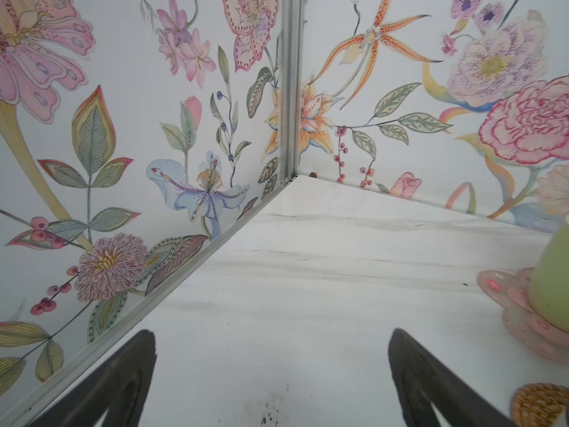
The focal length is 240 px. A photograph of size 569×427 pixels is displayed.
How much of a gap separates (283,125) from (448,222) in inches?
15.35

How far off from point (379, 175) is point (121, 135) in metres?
0.502

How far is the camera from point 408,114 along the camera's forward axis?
48.7cm

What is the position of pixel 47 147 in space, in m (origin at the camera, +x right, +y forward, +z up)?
(-0.227, 0.217, 0.059)

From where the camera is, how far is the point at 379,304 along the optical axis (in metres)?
0.303

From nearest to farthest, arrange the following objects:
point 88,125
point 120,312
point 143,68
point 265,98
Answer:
point 88,125, point 143,68, point 120,312, point 265,98

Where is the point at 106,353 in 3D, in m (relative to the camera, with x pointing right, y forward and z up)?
(-0.185, 0.243, -0.135)

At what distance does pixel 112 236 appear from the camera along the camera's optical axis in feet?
0.964

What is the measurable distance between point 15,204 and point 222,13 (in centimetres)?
34.5

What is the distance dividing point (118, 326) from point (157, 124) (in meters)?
0.259

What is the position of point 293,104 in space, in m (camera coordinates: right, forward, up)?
(0.020, 0.561, 0.238)

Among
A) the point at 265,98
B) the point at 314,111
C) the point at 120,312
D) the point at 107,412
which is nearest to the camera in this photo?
the point at 107,412

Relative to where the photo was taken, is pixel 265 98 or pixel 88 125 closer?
pixel 88 125

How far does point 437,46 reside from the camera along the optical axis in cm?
42.5

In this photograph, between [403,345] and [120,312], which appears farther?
[120,312]

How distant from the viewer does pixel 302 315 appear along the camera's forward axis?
0.286 metres

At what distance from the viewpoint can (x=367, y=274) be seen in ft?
1.120

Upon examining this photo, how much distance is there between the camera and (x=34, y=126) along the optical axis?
0.206 meters

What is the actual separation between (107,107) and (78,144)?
49mm

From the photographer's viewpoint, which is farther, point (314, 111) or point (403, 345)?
point (314, 111)

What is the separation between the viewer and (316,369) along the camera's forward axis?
23.9 cm

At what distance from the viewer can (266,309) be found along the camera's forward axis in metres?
0.290

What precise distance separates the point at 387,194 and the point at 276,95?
0.332 metres
